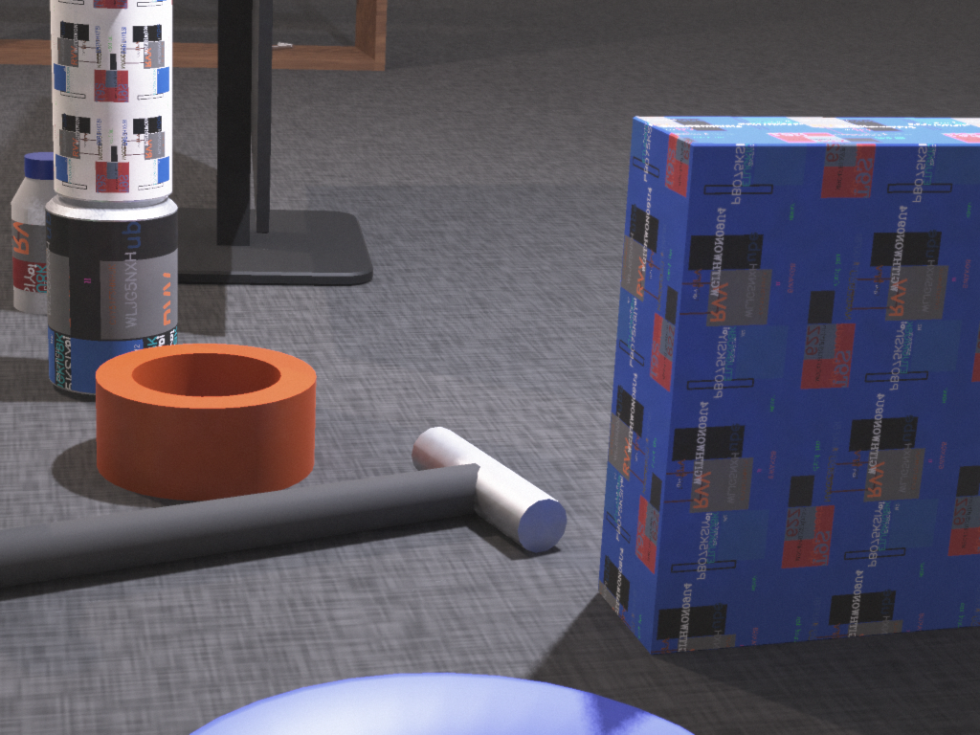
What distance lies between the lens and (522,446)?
3.191 ft

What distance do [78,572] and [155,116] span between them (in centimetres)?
31.5

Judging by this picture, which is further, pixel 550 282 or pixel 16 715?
pixel 550 282

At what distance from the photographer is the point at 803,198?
0.69 metres

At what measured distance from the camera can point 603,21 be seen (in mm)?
3249

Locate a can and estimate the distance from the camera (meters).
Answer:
(107, 286), 0.989 meters

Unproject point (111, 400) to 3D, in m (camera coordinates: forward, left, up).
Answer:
(0.875, 0.187, -0.016)

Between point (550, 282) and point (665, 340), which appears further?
point (550, 282)

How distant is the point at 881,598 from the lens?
29.74 inches

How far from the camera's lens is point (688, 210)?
67.6 centimetres

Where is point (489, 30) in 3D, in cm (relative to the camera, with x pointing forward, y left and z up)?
(300.8, 0.1, 57.4)

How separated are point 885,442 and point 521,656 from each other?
0.17 meters

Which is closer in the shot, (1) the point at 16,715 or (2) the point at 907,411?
(1) the point at 16,715

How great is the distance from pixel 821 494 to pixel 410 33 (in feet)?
7.45

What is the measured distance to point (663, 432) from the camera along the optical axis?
70.8cm

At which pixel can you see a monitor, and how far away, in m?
[293, 233], 1.404 m

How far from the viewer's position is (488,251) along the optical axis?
1.42 m

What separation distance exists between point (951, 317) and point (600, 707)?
0.734ft

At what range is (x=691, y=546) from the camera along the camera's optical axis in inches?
28.38
